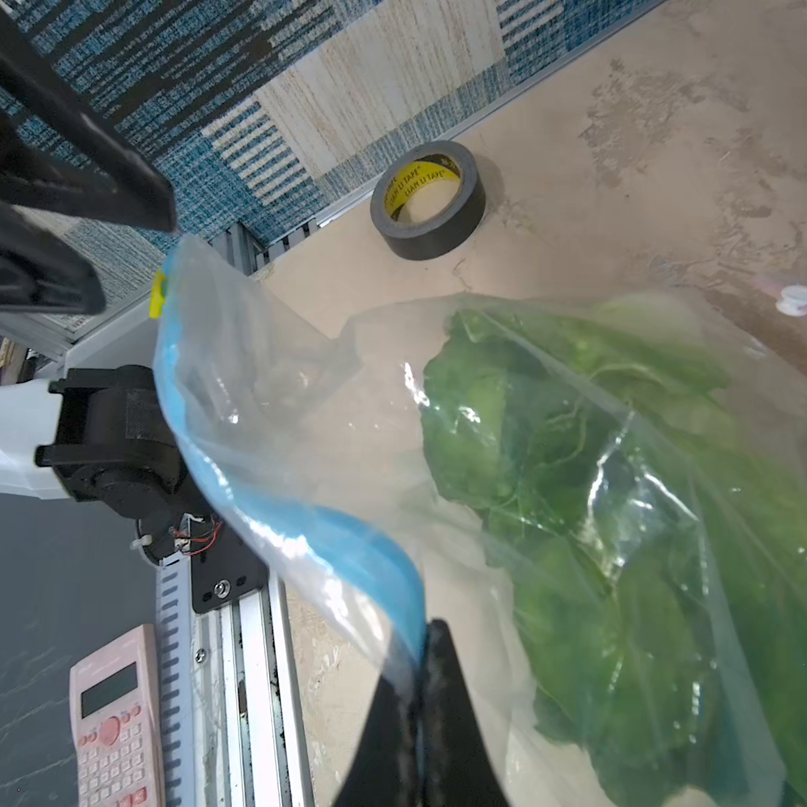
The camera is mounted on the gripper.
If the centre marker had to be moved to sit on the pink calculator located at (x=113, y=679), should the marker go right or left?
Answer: left
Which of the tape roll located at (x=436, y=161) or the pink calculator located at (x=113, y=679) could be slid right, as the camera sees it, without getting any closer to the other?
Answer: the tape roll
